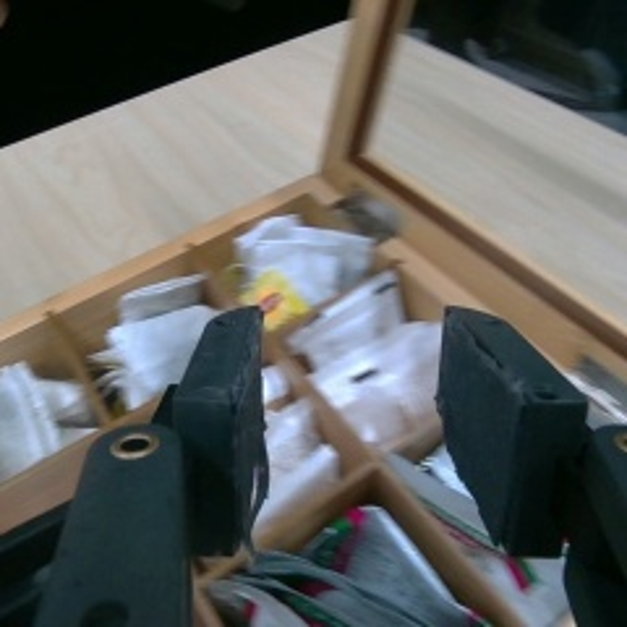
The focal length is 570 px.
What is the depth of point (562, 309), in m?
0.210
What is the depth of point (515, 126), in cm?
45.2
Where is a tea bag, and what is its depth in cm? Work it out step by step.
Location: (367, 314)
Endpoints: (300, 353), (401, 292)
Span in the image = √((401 − 300)² + (353 − 292)²) = 118 px
True span ≈ 5.3 cm
Distance = focal length × true span / span in the image = 570 × 5.3 / 118 = 25.6 cm
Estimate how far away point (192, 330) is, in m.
0.246
